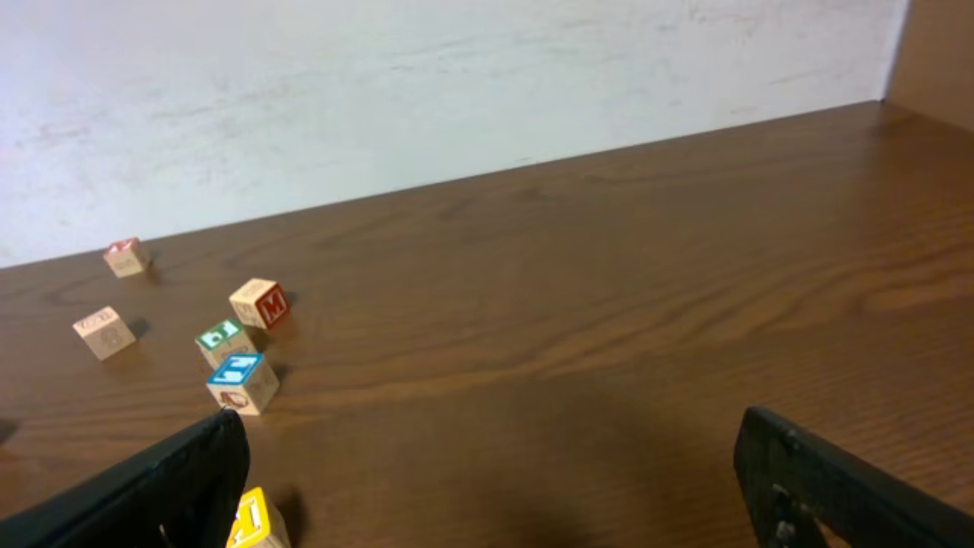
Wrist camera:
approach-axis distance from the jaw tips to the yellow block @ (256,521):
0.093 m.
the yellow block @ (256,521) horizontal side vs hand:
Left.
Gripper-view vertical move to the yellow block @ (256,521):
Down.
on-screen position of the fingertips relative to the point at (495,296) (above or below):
Below.
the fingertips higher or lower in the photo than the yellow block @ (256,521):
Higher.
